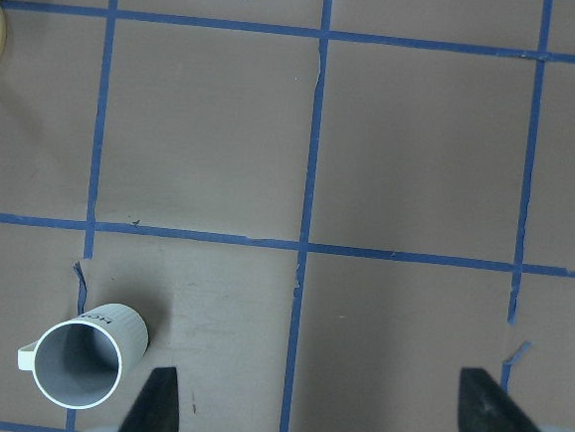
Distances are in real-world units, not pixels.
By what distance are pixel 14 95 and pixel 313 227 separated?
37.1 centimetres

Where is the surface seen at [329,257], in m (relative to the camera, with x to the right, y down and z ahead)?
(0.048, 0.047, 0.521)

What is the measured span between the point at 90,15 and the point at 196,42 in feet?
0.41

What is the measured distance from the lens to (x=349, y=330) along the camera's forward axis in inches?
20.55

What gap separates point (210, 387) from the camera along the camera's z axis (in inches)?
20.55

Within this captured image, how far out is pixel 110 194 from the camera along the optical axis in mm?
518

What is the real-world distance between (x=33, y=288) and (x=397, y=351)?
1.374 feet

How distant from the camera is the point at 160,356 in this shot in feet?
1.71

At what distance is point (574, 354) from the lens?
52.3 centimetres

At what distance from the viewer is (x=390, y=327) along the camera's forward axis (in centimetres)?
52.2

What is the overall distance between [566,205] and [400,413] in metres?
0.30

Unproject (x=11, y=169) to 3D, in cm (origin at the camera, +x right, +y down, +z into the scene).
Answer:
(-31.3, -5.3, 51.7)

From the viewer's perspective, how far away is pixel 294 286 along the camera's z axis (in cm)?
52.1

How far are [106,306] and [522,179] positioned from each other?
0.48m

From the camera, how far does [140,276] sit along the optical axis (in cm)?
52.0

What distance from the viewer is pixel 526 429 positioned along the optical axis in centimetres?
11.2

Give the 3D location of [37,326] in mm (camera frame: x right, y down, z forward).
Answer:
(-285, 126, 521)

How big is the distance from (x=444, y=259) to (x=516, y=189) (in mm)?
113
